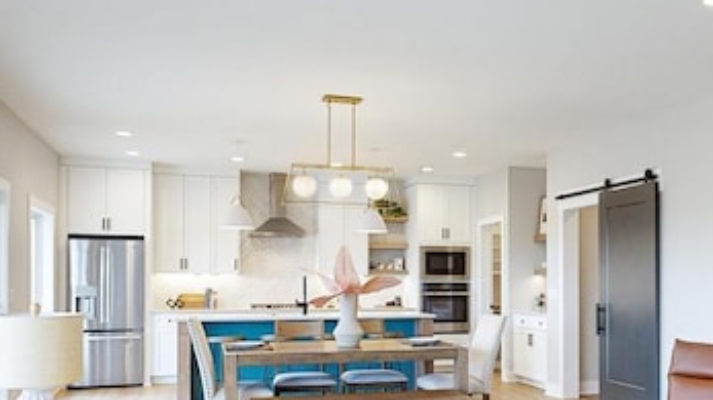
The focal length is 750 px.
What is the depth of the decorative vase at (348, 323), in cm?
538.3
